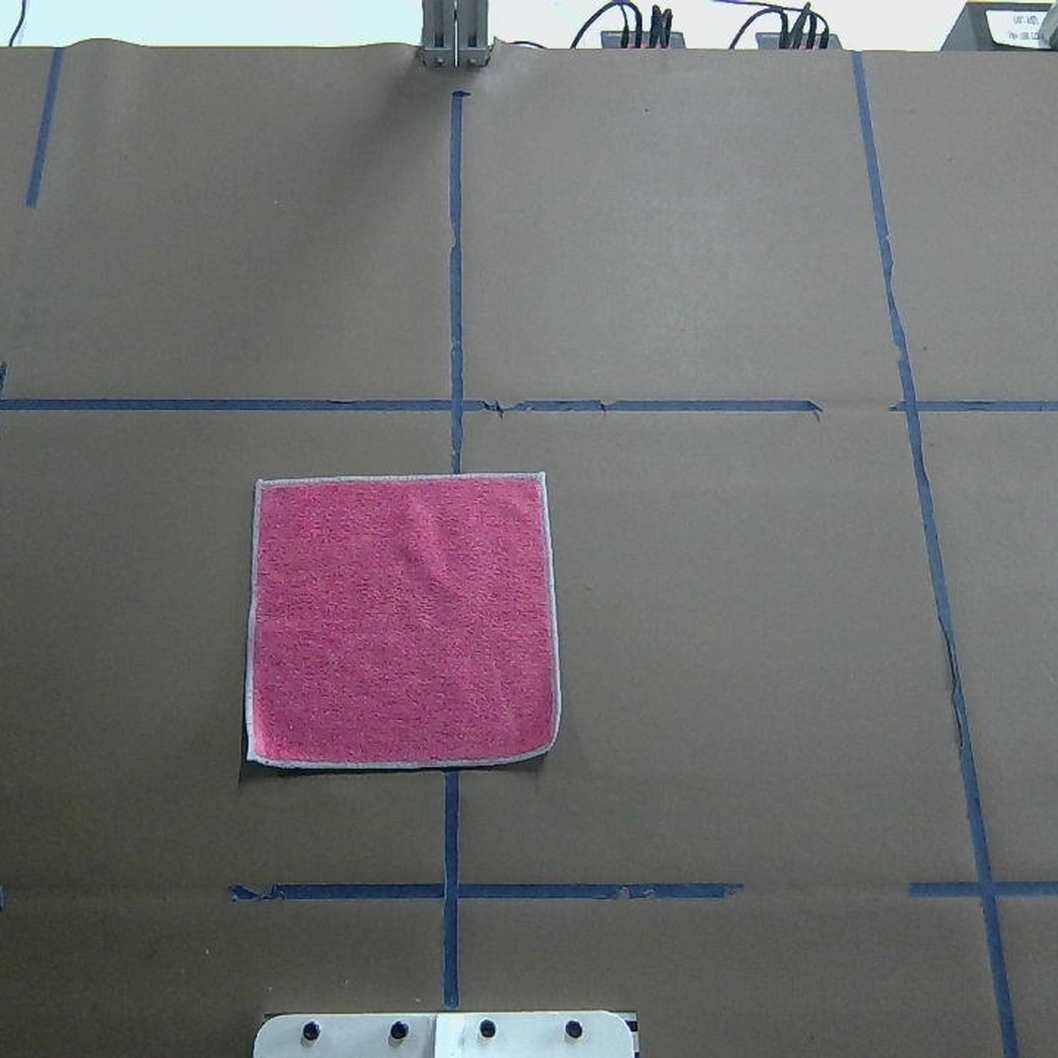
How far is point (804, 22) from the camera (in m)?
1.12
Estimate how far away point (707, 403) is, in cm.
89.9
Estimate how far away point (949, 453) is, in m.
0.89
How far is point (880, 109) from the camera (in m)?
1.02
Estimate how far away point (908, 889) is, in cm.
76.0
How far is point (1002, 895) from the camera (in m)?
0.76
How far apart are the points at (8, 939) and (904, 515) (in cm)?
77.1
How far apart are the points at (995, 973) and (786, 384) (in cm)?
48.8
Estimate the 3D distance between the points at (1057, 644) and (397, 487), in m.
0.55
